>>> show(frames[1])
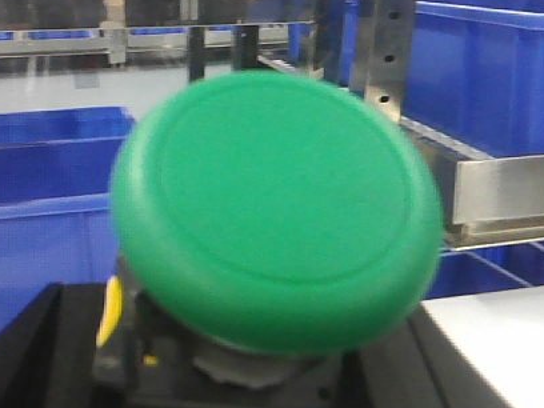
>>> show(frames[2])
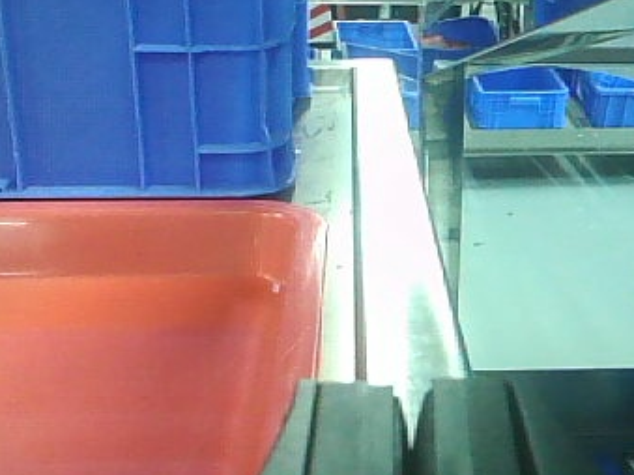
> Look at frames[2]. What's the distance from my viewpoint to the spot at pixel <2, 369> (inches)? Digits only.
14.1
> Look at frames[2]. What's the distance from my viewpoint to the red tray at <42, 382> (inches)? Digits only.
13.8
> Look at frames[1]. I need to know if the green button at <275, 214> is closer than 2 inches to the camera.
no
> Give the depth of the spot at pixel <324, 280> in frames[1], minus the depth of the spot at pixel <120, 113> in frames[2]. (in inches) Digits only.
-16.6
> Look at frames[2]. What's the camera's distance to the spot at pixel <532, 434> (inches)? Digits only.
4.0
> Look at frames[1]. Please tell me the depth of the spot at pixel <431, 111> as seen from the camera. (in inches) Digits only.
35.7
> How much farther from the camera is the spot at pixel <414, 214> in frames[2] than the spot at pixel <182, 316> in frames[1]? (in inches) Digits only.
13.8
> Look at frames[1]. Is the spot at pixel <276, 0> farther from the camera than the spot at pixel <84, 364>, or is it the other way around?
spot at pixel <276, 0>
